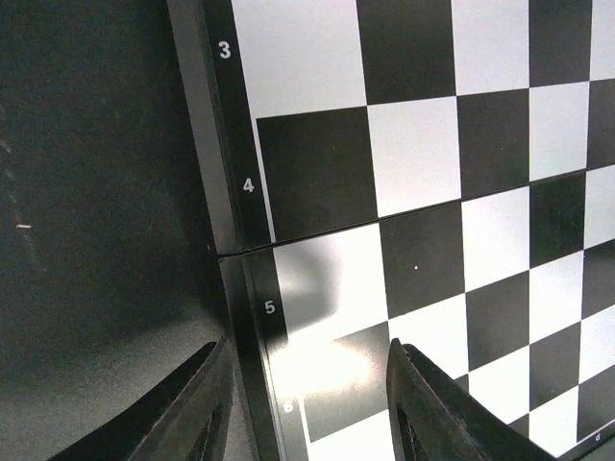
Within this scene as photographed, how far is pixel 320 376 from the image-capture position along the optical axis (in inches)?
4.38

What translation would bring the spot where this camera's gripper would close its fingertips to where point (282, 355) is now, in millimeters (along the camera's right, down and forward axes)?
(-8, 1, 9)

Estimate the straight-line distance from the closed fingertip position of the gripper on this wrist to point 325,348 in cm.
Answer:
1.5

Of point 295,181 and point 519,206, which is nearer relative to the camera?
point 295,181

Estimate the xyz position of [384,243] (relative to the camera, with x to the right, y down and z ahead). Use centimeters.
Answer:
(2.3, 0.3, 11.2)

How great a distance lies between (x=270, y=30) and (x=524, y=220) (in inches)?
4.20

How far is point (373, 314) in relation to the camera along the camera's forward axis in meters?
0.115

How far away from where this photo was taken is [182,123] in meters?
0.099

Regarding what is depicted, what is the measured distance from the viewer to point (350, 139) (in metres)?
0.102

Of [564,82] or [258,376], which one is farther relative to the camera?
[564,82]

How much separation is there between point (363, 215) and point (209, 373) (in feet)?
0.192

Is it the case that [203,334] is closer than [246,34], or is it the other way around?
[246,34]

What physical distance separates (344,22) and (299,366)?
94mm

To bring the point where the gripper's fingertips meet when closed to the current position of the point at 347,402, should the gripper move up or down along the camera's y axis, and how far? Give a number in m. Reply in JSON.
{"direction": "down", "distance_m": 0.020}

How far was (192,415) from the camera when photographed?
6.6 centimetres

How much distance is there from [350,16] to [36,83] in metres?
0.077

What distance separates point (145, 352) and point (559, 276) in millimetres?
152

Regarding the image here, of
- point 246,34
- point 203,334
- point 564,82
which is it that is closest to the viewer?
point 246,34

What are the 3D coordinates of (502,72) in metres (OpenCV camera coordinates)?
(0.062, -0.051, 0.119)

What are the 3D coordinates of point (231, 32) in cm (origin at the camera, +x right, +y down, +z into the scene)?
(-1.8, -4.6, 8.6)

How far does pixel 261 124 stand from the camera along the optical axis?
9.2 centimetres

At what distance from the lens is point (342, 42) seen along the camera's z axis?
9.7cm

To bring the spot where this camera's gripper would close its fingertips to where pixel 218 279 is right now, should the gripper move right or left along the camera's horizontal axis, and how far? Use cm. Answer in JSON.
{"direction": "left", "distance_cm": 2.7}

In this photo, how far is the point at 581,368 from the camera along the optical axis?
0.164m

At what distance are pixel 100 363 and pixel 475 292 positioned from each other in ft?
0.389

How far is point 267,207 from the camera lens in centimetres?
9.6

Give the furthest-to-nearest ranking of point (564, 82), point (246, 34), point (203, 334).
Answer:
point (564, 82) → point (203, 334) → point (246, 34)
